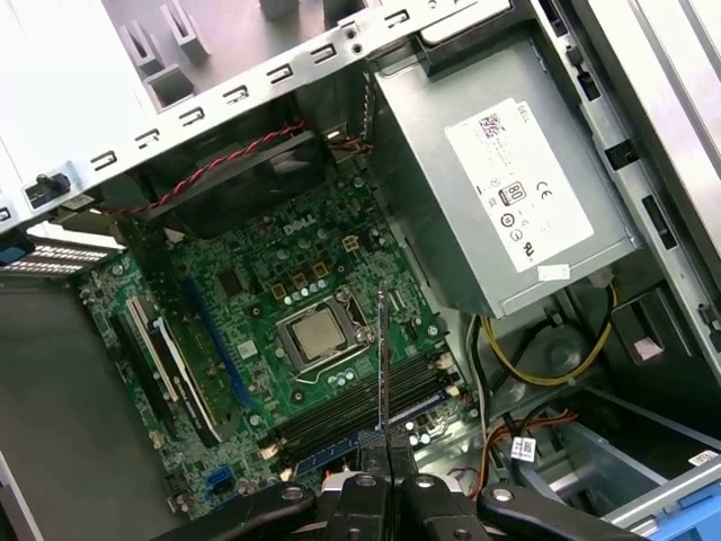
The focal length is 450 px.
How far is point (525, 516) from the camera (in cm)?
9.5
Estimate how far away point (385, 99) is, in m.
0.22
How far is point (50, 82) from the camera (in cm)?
36.9
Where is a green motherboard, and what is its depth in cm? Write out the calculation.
Location: (239, 335)
Edges: (129, 392), (412, 270)
Size in pixels = √((412 - 129)² + (392 - 270)²) = 308 px
Real size ≈ 24.3 cm
Depth = focal length · real size / size in pixels = 450 · 24.3 / 308 = 35.5 cm
